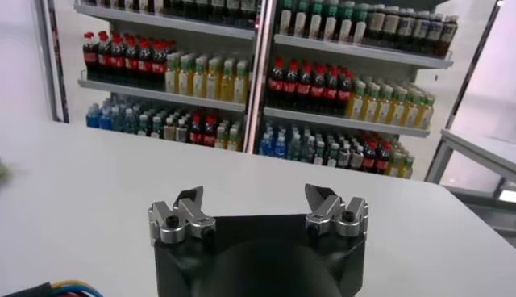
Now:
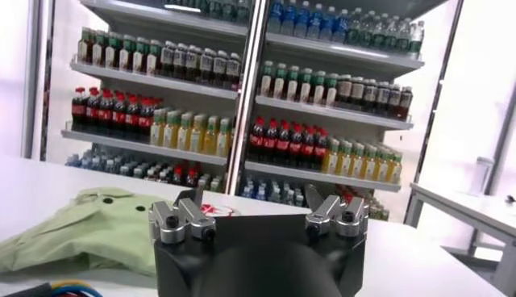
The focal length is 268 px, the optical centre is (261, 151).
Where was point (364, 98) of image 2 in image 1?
[398, 32]
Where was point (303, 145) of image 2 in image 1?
[326, 89]
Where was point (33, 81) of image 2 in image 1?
[42, 25]
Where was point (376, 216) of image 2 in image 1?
[399, 162]
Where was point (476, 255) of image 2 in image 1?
[501, 198]
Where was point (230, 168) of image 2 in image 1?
[248, 114]
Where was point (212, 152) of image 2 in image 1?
[230, 98]
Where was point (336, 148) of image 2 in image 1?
[362, 92]
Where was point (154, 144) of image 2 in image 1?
[170, 92]
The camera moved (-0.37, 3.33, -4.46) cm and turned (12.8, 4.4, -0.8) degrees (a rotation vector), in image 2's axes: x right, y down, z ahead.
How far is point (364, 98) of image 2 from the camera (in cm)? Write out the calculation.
Same point in image 1: (398, 32)
Lens distortion: small
Without the rotation = (398, 32) rotated by (-12.8, -4.4, 0.8) degrees = (366, 102)
Parallax in y = 102 - 98 = 4 px, too small to triangulate
Depth ≈ 146.7 cm
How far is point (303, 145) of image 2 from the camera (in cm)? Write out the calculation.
Same point in image 1: (326, 89)
Lens distortion: small
Without the rotation = (326, 89) rotated by (-12.8, -4.4, 0.8) degrees = (304, 151)
Parallax in y = 151 - 145 = 6 px, too small to triangulate
Depth ≈ 146.7 cm
